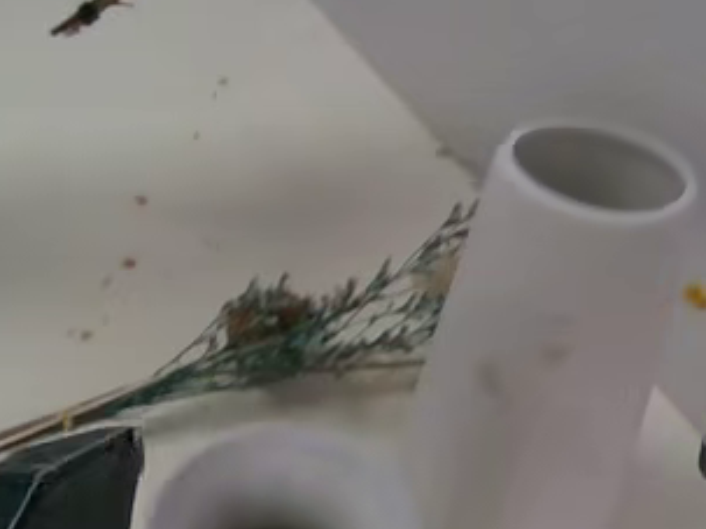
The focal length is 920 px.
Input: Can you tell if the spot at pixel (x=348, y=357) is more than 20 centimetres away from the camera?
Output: Yes
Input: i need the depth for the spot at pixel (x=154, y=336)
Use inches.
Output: 15.0 inches
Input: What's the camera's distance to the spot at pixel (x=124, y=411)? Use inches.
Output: 13.3 inches
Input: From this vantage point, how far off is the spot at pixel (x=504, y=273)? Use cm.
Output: 25.2 centimetres
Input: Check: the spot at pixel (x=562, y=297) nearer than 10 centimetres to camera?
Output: No
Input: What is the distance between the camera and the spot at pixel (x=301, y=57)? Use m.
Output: 0.624 metres
